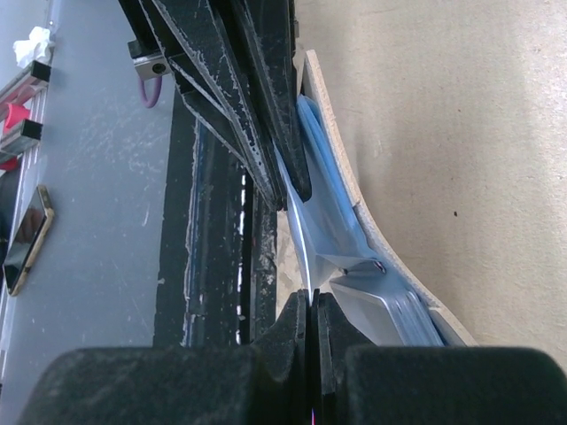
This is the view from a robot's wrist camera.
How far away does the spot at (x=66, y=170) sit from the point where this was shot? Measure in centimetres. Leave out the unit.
58.6

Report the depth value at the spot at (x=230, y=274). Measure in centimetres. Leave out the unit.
31.8

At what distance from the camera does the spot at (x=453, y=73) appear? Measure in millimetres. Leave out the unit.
220

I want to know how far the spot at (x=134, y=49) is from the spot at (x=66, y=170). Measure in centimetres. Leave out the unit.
47.3

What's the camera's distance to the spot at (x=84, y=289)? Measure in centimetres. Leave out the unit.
48.2

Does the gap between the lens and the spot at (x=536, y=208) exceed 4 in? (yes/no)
Yes.

